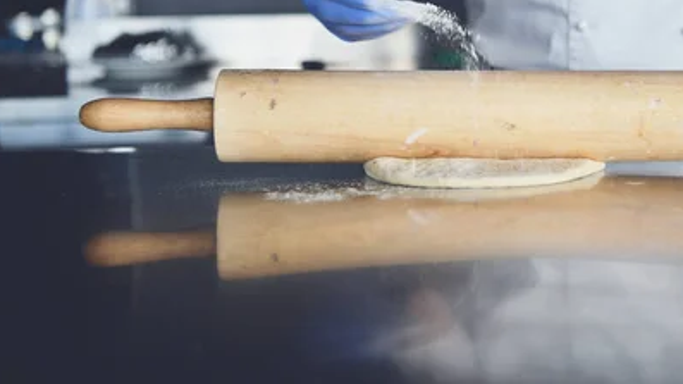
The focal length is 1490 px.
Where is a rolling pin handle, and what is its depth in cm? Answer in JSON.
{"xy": [148, 116], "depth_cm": 117.3}
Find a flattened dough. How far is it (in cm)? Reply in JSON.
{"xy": [479, 171], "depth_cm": 119.7}
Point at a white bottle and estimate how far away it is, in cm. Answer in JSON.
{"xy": [86, 11], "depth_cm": 258.5}
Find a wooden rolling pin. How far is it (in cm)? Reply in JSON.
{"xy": [494, 119], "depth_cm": 118.4}
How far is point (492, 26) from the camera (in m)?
1.766
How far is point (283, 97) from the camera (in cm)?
118.8
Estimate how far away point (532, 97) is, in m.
1.195
